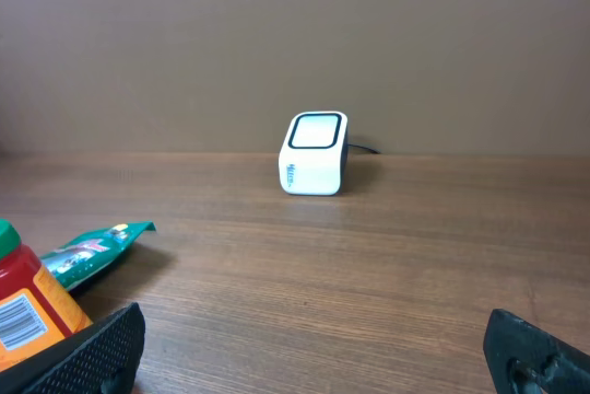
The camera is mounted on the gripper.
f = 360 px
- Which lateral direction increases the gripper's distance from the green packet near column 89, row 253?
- Right
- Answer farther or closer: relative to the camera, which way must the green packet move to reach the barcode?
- Closer
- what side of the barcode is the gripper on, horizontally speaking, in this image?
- Right
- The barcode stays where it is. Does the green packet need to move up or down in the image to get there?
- Down
